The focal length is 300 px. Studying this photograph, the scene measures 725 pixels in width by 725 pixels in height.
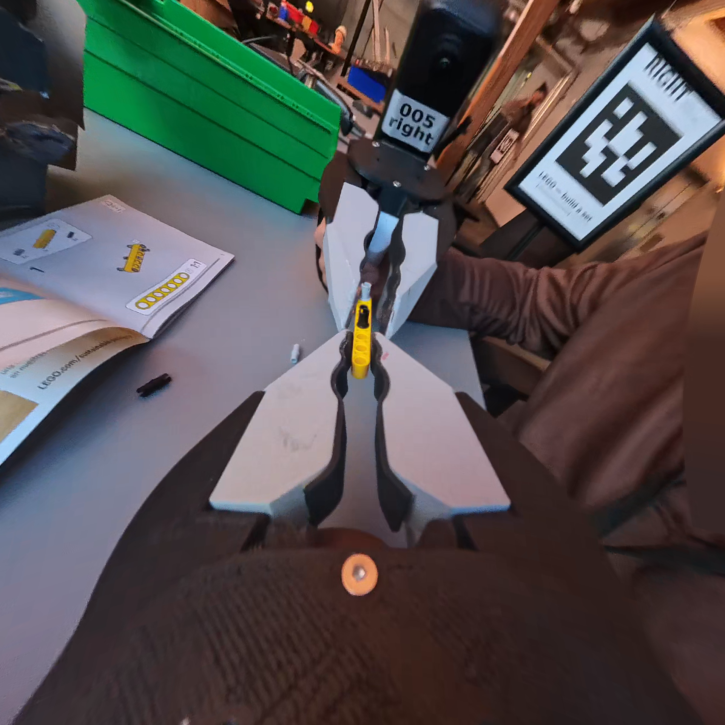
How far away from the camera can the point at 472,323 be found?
39.1 cm

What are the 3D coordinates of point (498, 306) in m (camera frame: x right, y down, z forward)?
(0.171, -0.070, 0.382)

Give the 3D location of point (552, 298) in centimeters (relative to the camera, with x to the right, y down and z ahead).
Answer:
(23.8, -8.1, 38.2)

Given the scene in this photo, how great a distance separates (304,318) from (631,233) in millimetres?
5378

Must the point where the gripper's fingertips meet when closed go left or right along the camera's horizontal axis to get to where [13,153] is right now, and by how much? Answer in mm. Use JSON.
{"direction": "left", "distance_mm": 189}

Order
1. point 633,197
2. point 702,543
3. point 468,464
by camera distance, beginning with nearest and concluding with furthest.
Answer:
point 468,464
point 702,543
point 633,197

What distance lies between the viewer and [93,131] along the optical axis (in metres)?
0.29

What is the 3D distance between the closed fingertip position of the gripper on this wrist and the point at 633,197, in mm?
827

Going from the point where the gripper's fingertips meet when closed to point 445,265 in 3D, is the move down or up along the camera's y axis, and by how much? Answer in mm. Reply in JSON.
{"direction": "up", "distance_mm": 92}

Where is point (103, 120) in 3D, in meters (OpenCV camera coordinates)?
(-0.271, -0.254, 0.318)

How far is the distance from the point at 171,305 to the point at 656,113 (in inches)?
34.68

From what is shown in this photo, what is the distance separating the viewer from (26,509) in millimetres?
113

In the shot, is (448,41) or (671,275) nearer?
(448,41)

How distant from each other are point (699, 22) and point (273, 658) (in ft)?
19.26

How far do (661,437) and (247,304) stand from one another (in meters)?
0.34

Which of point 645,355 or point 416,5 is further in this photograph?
point 416,5

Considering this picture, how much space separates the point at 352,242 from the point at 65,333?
130 millimetres

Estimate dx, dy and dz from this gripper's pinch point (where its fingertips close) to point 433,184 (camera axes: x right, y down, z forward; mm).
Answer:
(50, -110, 61)

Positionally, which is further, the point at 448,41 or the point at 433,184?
the point at 433,184

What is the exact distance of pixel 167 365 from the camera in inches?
6.90

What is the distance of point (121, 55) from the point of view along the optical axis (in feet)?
0.93

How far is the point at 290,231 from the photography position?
353 mm

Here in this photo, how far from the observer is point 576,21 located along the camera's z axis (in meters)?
4.54

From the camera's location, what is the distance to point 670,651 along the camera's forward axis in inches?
7.52

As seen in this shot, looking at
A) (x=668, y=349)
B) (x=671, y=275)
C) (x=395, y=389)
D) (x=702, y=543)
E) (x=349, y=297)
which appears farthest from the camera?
(x=671, y=275)

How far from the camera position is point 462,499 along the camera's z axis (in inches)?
2.57

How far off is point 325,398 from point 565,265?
12.794ft
